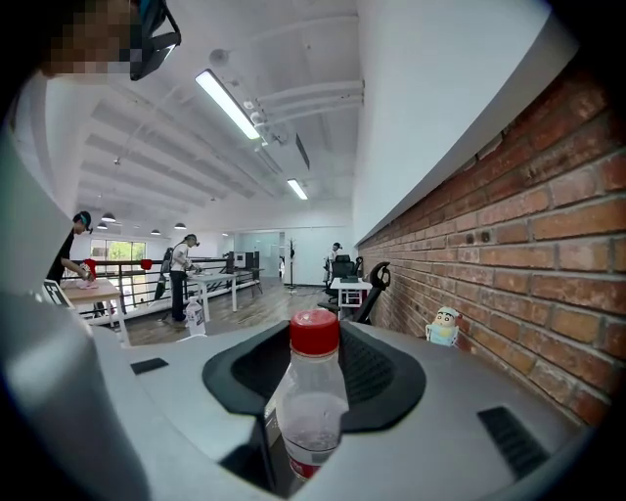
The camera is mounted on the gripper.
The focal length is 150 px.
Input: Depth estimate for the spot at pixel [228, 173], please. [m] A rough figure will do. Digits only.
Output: 3.9
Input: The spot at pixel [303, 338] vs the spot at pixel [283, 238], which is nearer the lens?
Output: spot at pixel [303, 338]
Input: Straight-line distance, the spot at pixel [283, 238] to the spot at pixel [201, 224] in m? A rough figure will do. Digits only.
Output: 3.3
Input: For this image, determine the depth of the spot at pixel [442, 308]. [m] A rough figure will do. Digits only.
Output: 0.4
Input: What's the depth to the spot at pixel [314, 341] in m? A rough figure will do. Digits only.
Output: 0.1
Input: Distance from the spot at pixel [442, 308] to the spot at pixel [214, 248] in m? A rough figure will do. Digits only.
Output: 6.1
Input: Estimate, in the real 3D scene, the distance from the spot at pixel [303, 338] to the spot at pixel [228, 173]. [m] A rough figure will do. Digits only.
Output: 5.2
